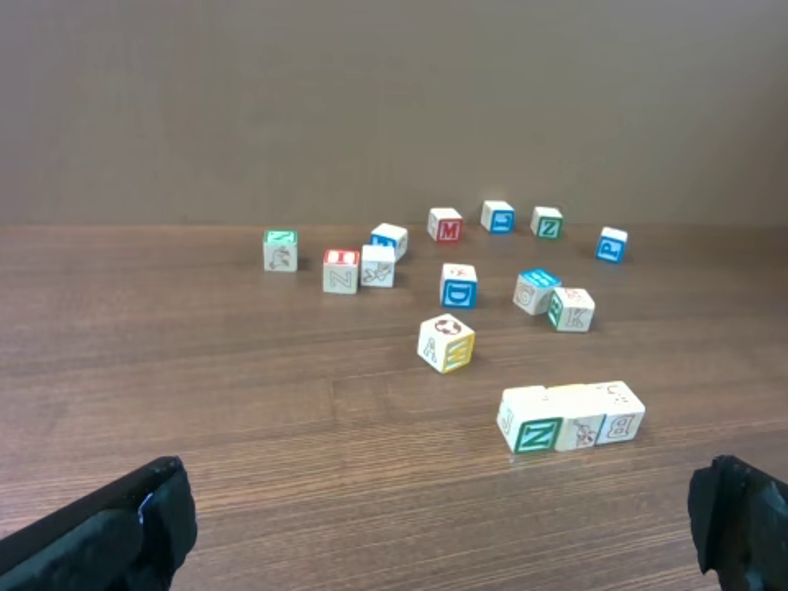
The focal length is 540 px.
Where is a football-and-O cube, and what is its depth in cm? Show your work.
Position in the image: (536, 284)
Endpoints: (524, 309), (544, 271)
Span in the image = sqrt((544 - 524)^2 + (309 - 271)^2) = 43 px
True span: about 4.0 cm
Depth = focal length * true span / span in the image = 540 * 4.0 / 43 = 50.2 cm
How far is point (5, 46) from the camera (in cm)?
45.4
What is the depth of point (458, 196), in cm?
65.3
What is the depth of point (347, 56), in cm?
53.9
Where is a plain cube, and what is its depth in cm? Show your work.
Position in the image: (458, 284)
Endpoints: (458, 265), (458, 307)
Span in the image = 307 - 265 = 42 px
True span: about 3.9 cm
Depth = focal length * true span / span in the image = 540 * 3.9 / 42 = 50.1 cm
